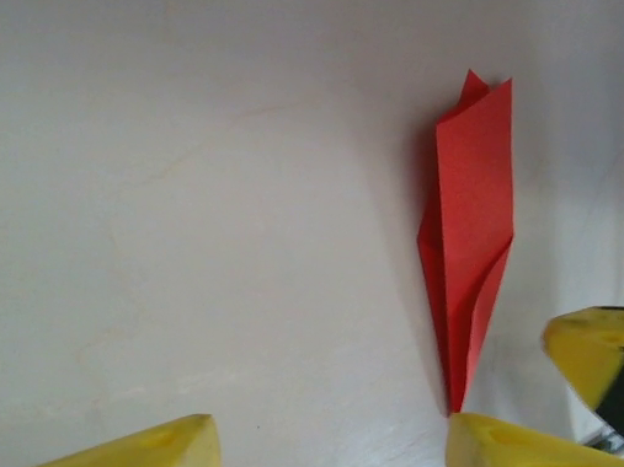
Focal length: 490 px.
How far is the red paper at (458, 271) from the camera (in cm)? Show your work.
Actual size ≈ 16.7 cm
Edge pixels: (442, 371), (490, 88)
Size in the image = √((490 − 442)² + (371 − 88)²) = 287 px
Depth = focal length × actual size ÷ size in the image = 490 × 16.7 ÷ 287 = 28.5 cm
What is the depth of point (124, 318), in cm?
16.3
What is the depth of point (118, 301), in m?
0.160
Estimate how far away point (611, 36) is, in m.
0.369
